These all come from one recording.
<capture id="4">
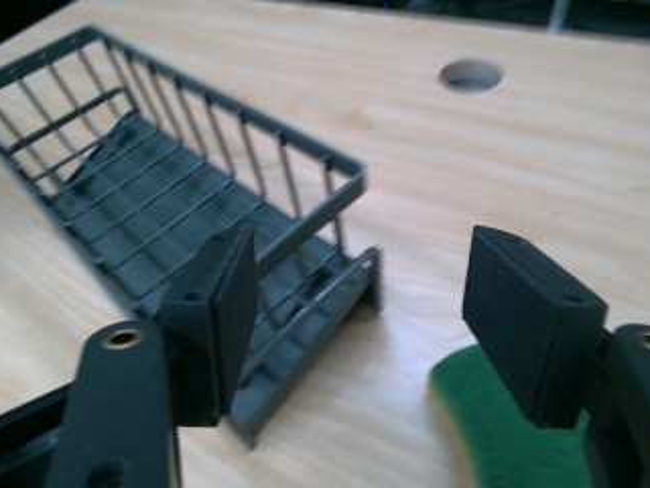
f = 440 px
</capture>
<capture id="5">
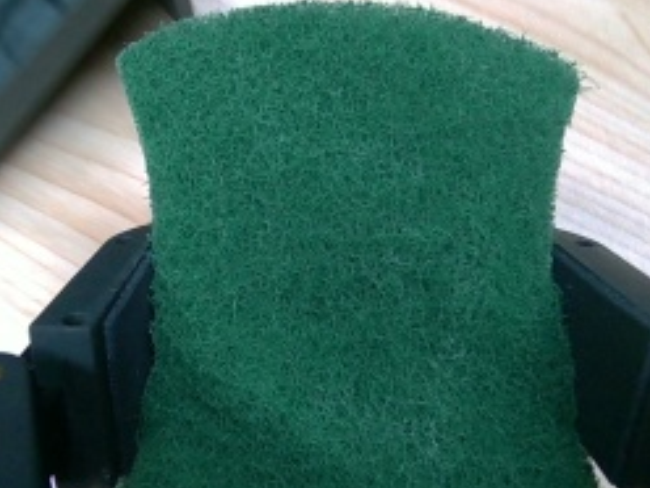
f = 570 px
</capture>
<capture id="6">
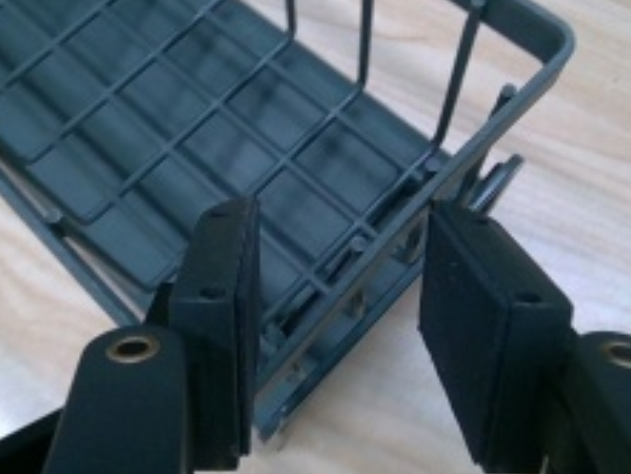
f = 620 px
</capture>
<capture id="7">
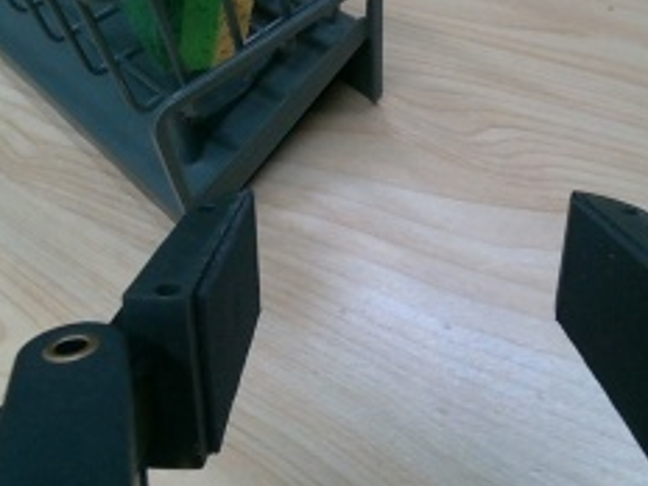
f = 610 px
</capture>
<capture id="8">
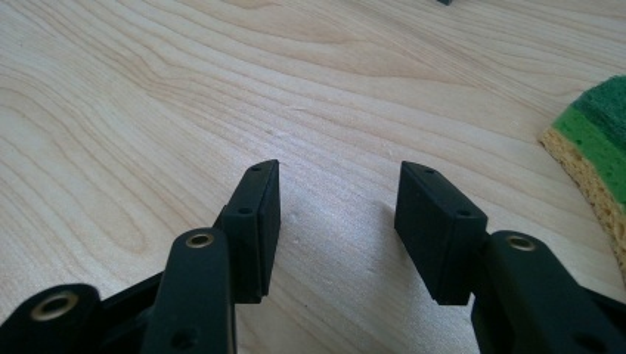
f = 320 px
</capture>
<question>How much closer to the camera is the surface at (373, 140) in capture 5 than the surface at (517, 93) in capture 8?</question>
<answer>6.4 centimetres</answer>
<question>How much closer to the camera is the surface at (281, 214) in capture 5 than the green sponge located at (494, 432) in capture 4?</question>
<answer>9.0 centimetres</answer>
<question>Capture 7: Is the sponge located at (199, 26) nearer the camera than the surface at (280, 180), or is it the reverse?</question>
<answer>the sponge located at (199, 26)</answer>
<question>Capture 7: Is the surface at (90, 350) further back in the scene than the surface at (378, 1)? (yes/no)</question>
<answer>no</answer>
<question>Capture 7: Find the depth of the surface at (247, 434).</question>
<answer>17.6 centimetres</answer>
